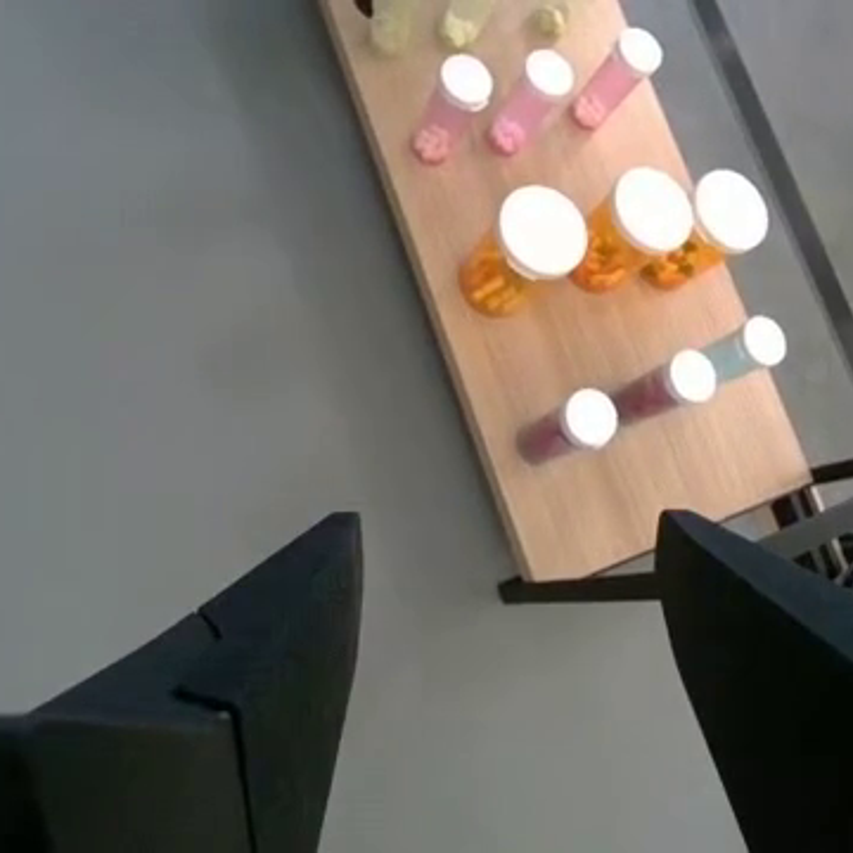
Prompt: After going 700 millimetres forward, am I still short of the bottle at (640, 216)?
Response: No

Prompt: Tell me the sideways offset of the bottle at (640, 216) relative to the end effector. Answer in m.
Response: 0.08 metres right

